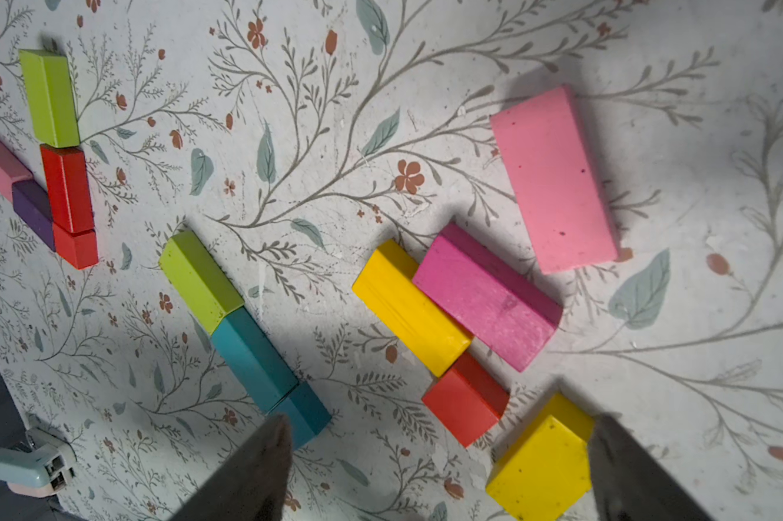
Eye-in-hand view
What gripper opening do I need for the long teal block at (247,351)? approx. 1.2 inches
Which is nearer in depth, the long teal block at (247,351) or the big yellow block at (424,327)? the big yellow block
